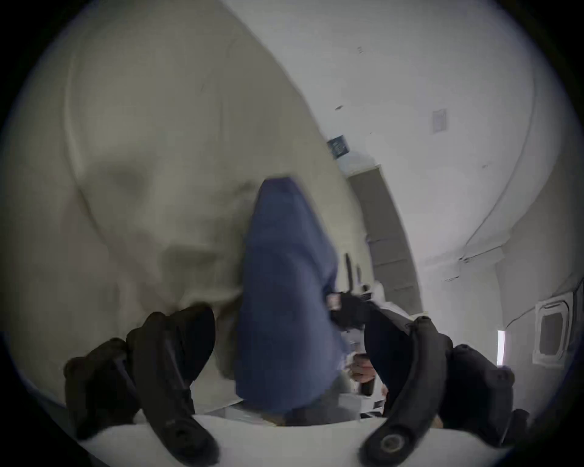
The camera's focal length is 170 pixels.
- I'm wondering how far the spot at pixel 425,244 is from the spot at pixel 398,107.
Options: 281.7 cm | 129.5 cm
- 281.7 cm
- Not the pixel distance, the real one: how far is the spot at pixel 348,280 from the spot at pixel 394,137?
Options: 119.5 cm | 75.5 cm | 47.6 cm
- 119.5 cm
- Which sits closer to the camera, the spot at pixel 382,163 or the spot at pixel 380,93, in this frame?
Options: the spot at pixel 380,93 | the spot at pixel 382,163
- the spot at pixel 380,93
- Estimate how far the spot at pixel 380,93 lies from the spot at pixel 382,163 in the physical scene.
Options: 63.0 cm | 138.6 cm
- 63.0 cm
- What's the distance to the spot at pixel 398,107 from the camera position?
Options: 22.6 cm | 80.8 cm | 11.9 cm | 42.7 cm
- 80.8 cm
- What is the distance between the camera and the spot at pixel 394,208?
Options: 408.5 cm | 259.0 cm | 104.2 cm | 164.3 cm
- 104.2 cm
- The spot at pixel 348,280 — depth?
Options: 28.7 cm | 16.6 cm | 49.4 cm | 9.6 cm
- 49.4 cm
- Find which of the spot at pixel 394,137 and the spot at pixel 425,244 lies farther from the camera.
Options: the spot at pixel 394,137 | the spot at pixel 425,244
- the spot at pixel 425,244
